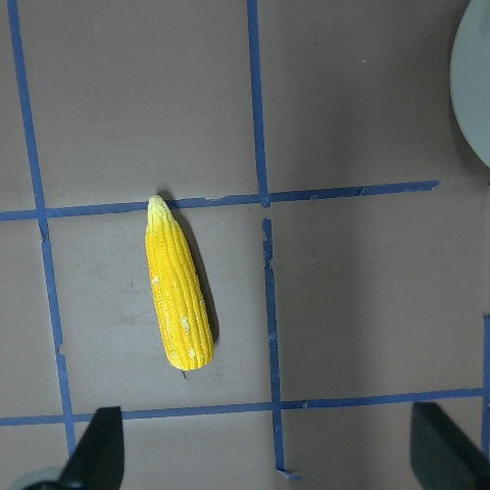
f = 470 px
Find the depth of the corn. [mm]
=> Roughly 495 millimeters from the viewpoint.
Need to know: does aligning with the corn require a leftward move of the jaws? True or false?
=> true
